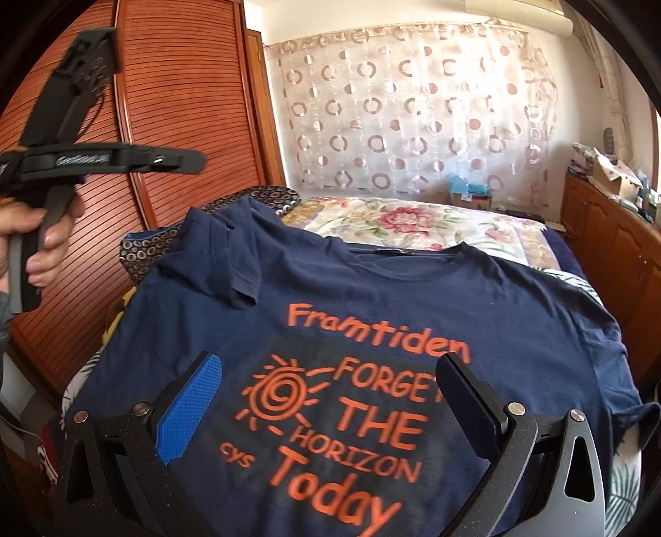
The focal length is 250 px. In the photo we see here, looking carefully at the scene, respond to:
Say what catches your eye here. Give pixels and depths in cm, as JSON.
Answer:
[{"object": "circle-patterned sheer curtain", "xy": [413, 116], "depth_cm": 151.0}, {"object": "slatted wooden wardrobe", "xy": [178, 124], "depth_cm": 71.6}, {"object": "floral quilt", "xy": [434, 223], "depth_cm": 106.7}]

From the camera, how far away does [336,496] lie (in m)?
0.13

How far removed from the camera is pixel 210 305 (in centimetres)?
28.1

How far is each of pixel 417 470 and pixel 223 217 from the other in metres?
0.38

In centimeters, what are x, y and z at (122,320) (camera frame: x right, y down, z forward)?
(-25.4, 4.6, 23.9)

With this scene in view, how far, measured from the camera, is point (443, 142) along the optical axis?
1540 mm

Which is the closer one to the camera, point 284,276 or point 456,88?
point 284,276

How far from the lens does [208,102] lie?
80.9 centimetres

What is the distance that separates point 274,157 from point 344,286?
2033mm

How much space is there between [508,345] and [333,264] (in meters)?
0.25

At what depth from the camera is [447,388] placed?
0.09 meters

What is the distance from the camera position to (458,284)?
0.29 metres

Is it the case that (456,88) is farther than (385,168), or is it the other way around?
(385,168)

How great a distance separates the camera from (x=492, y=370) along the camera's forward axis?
18.9 cm

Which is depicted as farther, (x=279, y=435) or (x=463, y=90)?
(x=463, y=90)

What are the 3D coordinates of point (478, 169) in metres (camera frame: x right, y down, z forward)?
(1.104, -0.835, 1.530)

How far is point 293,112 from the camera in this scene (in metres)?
1.82

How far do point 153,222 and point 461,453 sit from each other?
98.9 centimetres
